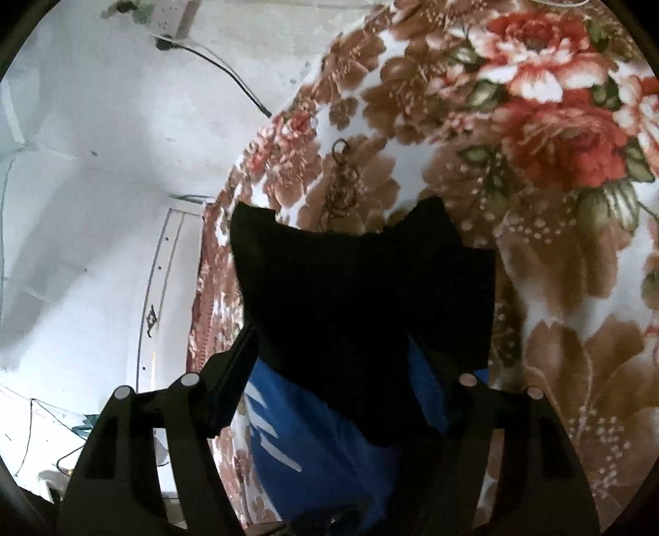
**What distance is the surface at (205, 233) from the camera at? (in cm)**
101.9cm

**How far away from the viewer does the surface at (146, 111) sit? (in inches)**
21.0in

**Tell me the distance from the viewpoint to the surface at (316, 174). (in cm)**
44.5cm

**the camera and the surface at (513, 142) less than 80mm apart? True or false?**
False

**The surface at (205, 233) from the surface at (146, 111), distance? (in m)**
0.602m

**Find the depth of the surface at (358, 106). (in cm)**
34.7cm

